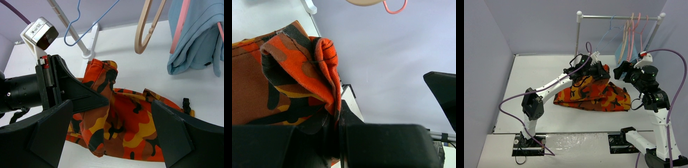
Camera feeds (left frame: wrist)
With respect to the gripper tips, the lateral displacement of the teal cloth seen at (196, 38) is 0.212 metres to the right.
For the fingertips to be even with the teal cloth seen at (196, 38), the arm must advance 0.228 metres.
